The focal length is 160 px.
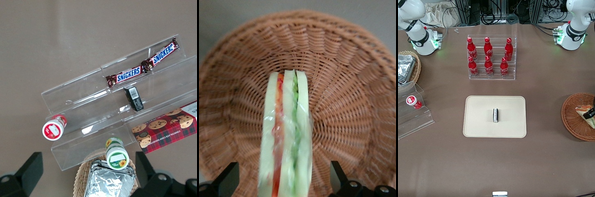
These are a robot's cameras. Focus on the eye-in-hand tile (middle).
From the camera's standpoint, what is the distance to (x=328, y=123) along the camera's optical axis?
0.228 metres

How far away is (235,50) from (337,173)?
170 mm

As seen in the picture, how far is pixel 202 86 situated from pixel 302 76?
0.406ft

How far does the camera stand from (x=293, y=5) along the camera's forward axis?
0.742 ft

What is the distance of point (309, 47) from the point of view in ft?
0.667

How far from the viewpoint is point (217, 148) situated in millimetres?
232

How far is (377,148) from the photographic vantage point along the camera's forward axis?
21.7 cm

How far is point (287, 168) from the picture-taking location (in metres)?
0.149

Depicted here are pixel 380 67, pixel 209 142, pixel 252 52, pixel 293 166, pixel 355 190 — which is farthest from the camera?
pixel 209 142

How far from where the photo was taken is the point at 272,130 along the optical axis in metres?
0.155

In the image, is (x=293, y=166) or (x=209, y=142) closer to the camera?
(x=293, y=166)

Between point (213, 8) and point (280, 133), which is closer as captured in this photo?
point (280, 133)

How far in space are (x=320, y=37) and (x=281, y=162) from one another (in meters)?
0.142

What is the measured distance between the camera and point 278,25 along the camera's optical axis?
174 mm

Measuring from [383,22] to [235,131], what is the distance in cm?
26.5

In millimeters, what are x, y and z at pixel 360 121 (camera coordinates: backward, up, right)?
(-221, -33, 90)

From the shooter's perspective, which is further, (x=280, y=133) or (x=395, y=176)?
(x=395, y=176)

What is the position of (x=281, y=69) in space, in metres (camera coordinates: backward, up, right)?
(-0.218, 0.039, -0.021)

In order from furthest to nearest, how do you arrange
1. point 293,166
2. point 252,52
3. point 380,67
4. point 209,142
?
point 209,142 > point 252,52 > point 380,67 > point 293,166

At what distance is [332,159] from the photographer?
0.779ft

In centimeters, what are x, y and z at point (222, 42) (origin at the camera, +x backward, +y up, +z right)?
(-18.5, 6.3, -8.4)

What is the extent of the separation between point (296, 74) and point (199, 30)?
176mm
